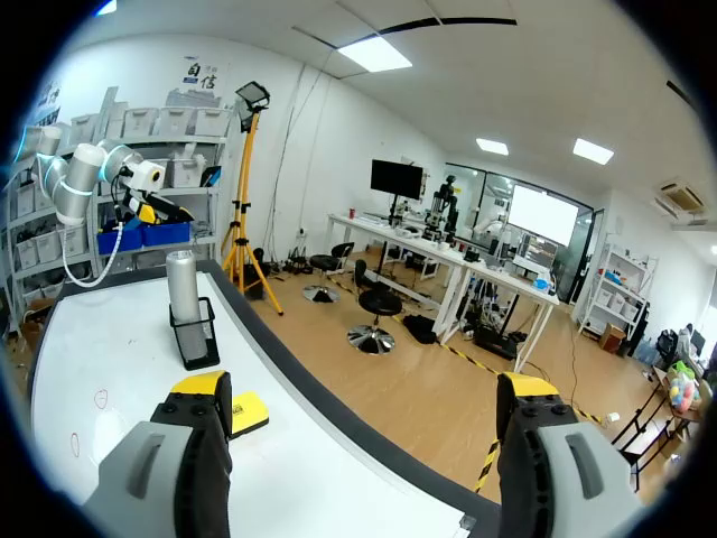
Question: Give me the depth of the probe located at <182, 294>. Roughly is fine.
Answer: I'd estimate 1 ft.

Question: Give me the depth of the spot at pixel <385, 324>. Roughly is fine.
Answer: I'd estimate 7 ft.

Question: Give me the depth of the spot at pixel <286, 281>. Roughly is fine.
Answer: I'd estimate 8 ft.

Question: Give me the depth of the spot at pixel <316, 181>. Roughly is fine.
Answer: I'd estimate 9 ft.

Question: Give me the depth of the spot at pixel <529, 109>. Roughly is fine.
Answer: I'd estimate 6 ft.

Question: Give me the depth of the spot at pixel <522, 372>. Roughly is fine.
Answer: I'd estimate 5 ft.

Question: 2 ft: is the spot at pixel <167, 267> farther than that from the camera?
Answer: no

